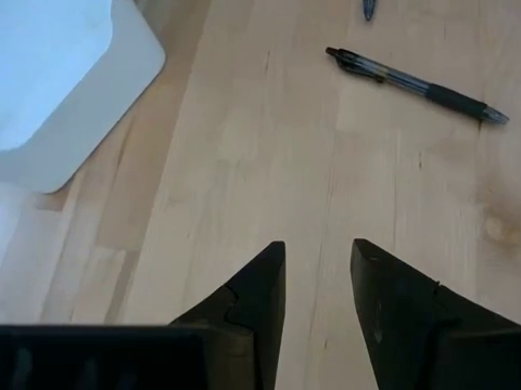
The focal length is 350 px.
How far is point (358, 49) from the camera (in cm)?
28.1
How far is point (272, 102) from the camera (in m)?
0.287
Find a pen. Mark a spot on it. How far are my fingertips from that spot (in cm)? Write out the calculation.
Where the fingertips would meet: at (311, 260), depth ≈ 11.0 cm
Pen: at (354, 63), depth ≈ 27.1 cm
Ahead = object depth − fingertip depth = 27.1 − 11.0 = 16.1 cm
Right of the fingertips ≈ 4.8 cm
Down from the fingertips ≈ -12.4 cm
Total distance = √(ahead² + right² + down²) = √(16.1² + 4.8² + (-12.4)²) = 20.9 cm
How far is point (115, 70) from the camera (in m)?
0.297
